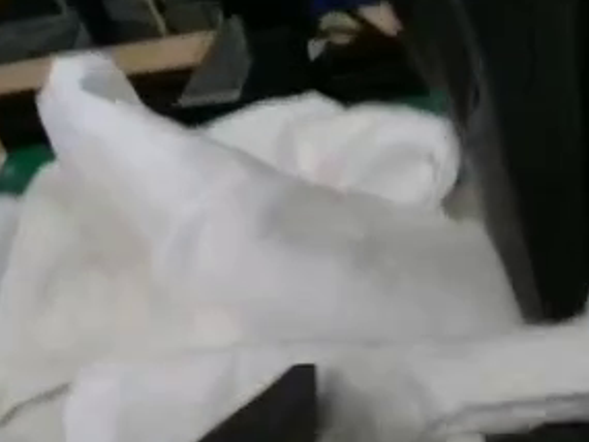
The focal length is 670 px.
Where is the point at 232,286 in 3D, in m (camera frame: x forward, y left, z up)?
(0.142, 0.013, -0.014)

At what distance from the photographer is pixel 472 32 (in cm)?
8.8

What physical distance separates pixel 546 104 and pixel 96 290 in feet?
0.665

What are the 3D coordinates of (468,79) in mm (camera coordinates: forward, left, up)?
(97, -25, 20)

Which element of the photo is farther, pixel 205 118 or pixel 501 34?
pixel 205 118

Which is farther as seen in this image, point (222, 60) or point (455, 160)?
point (222, 60)

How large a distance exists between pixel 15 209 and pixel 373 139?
0.506 ft

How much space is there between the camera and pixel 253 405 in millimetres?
88

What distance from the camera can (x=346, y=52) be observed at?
52.4 centimetres

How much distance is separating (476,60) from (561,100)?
1.2 centimetres

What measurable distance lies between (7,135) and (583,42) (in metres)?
0.576

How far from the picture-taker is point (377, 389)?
0.319 feet

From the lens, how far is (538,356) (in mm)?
90

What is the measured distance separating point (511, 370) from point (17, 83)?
0.653m

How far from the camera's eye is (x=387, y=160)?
0.897 ft

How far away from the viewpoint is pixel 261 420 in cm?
8.2

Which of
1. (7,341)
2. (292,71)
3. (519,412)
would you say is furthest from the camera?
(292,71)

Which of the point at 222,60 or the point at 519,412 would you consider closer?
the point at 519,412

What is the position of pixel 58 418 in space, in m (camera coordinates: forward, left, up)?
(0.217, 0.077, -0.065)

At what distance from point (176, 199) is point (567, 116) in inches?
3.70

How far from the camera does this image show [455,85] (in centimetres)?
10.5

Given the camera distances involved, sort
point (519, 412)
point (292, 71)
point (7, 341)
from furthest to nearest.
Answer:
1. point (292, 71)
2. point (7, 341)
3. point (519, 412)

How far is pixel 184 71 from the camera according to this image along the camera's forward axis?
59.7cm
